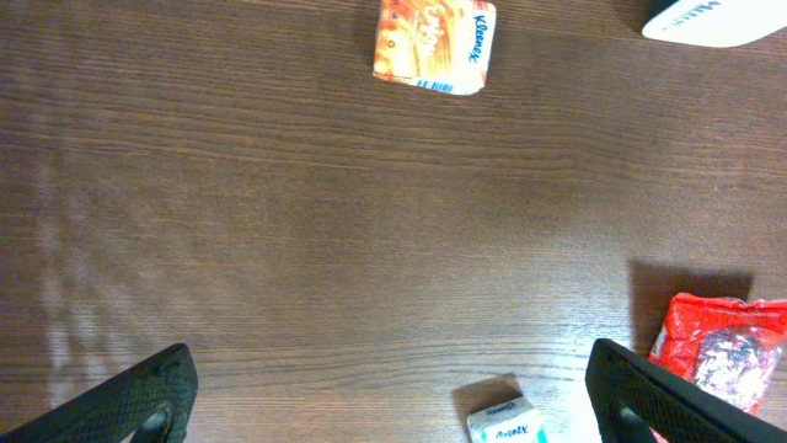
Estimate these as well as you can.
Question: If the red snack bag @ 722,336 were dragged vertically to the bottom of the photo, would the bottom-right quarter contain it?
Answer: yes

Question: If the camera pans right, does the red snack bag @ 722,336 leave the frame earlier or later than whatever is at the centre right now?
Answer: later

